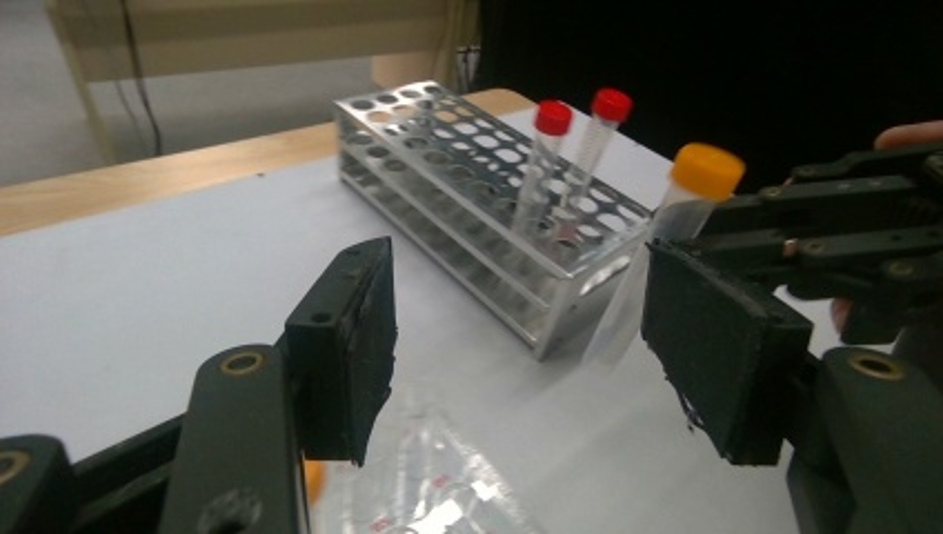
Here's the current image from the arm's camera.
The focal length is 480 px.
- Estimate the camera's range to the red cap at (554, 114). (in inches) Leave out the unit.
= 10.4
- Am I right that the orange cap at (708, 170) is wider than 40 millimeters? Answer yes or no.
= no
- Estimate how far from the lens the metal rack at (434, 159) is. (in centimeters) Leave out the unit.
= 33.7
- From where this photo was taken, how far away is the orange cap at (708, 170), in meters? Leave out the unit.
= 0.154
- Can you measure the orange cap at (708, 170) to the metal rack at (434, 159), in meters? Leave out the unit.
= 0.214
